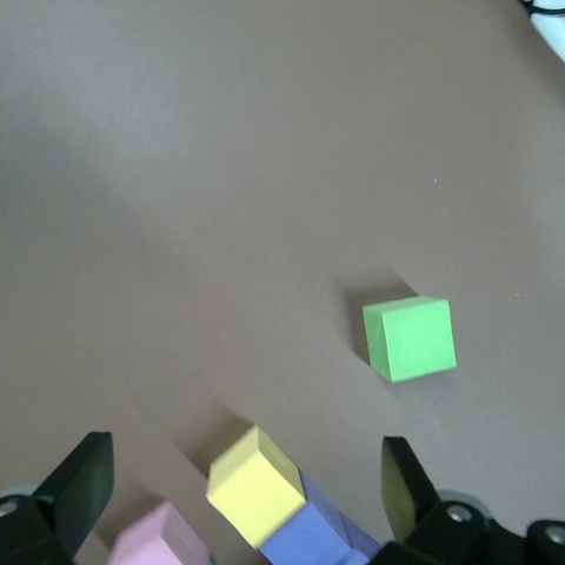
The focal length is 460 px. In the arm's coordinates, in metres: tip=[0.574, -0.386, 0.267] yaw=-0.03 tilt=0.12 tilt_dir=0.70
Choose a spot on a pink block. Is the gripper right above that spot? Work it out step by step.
Pink block: pixel (161, 538)
Spot straight below the gripper: (241, 350)
Gap right in the image ≈ -0.071 m
Gap up in the image ≈ -0.147 m
Image right, in the arm's axes = (cos(yaw), sin(yaw)) = (cos(-0.03), sin(-0.03)) = (1.000, -0.030)
Image up, in the arm's axes = (-sin(yaw), cos(yaw)) = (0.030, 1.000)
Move = gap right × image right + gap up × image up = -0.071 × (1.000, -0.030) + (-0.147) × (0.030, 1.000) = (-0.075, -0.145) m
New position = tip + move = (0.574, -0.386) + (-0.075, -0.145) = (0.499, -0.531) m
Length of the move = √((-0.075)² + (-0.145)²) = 0.163 m
Lined up (within 0.02 m)? 0.163 ≥ 0.02, so no
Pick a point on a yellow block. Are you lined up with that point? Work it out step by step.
Yellow block: pixel (256, 489)
Spot straight below the gripper: (241, 350)
Gap right in the image ≈ 0.008 m
Gap up in the image ≈ -0.106 m
Image right, in the arm's axes = (cos(yaw), sin(yaw)) = (cos(-0.03), sin(-0.03)) = (1.000, -0.030)
Image up, in the arm's axes = (-sin(yaw), cos(yaw)) = (0.030, 1.000)
Move = gap right × image right + gap up × image up = 0.008 × (1.000, -0.030) + (-0.106) × (0.030, 1.000) = (0.005, -0.106) m
New position = tip + move = (0.574, -0.386) + (0.005, -0.106) = (0.579, -0.492) m
Length of the move = √(0.005² + (-0.106)²) = 0.106 m
Lined up (within 0.02 m)? 0.106 ≥ 0.02, so no
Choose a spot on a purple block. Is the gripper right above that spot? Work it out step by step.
Purple block: pixel (313, 538)
Spot straight below the gripper: (241, 350)
Gap right in the image ≈ 0.057 m
Gap up in the image ≈ -0.151 m
Image right, in the arm's axes = (cos(yaw), sin(yaw)) = (cos(-0.03), sin(-0.03)) = (1.000, -0.030)
Image up, in the arm's axes = (-sin(yaw), cos(yaw)) = (0.030, 1.000)
Move = gap right × image right + gap up × image up = 0.057 × (1.000, -0.030) + (-0.151) × (0.030, 1.000) = (0.052, -0.153) m
New position = tip + move = (0.574, -0.386) + (0.052, -0.153) = (0.626, -0.539) m
Length of the move = √(0.052² + (-0.153)²) = 0.162 m
Lined up (within 0.02 m)? 0.162 ≥ 0.02, so no
